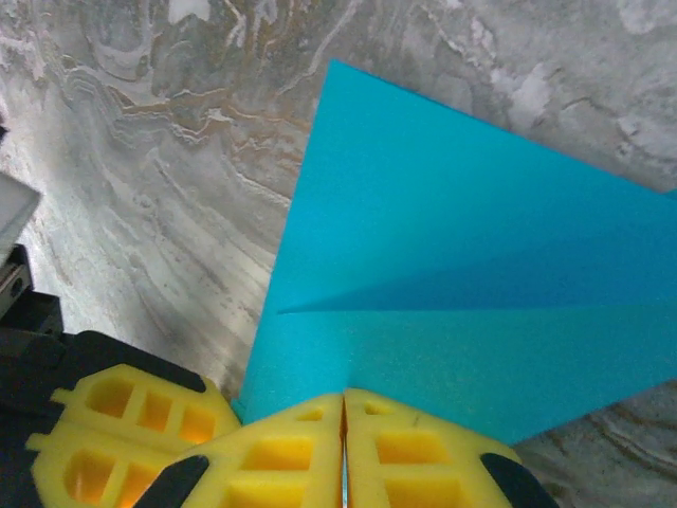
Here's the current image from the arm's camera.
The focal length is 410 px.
1. What is the distance between the camera and the layered paper plane at pixel x=456, y=286? Use meters. Answer in a sentence.
The camera sees the layered paper plane at pixel x=456, y=286 at a depth of 0.072 m.
2. Depth comparison between the surface at x=331, y=241 and the surface at x=195, y=346: which is farther? Answer in a sentence.
For the surface at x=331, y=241 versus the surface at x=195, y=346, the deeper object is the surface at x=195, y=346.
3. closer one? the surface at x=163, y=458 / the surface at x=28, y=34
Answer in a sentence.
For the surface at x=163, y=458 versus the surface at x=28, y=34, closer to the camera is the surface at x=163, y=458.
4. Give me the range from the camera to the surface at x=180, y=17. Use meters. Answer in a sentence.
The depth at the surface at x=180, y=17 is 0.123 m.
5. Find the depth of the surface at x=63, y=288. Use meters. Answer in a sentence.
The depth of the surface at x=63, y=288 is 0.223 m.
6. What's the depth of the surface at x=198, y=65 in this frame? Use meters. Answer in a sentence.
In this image, the depth of the surface at x=198, y=65 is roughly 0.121 m.
7. What distance is there between the layered paper plane at pixel x=456, y=286 and the surface at x=163, y=458? Use meters. Answer in a sentence.
A string stretched from the layered paper plane at pixel x=456, y=286 to the surface at x=163, y=458 would measure 0.087 m.
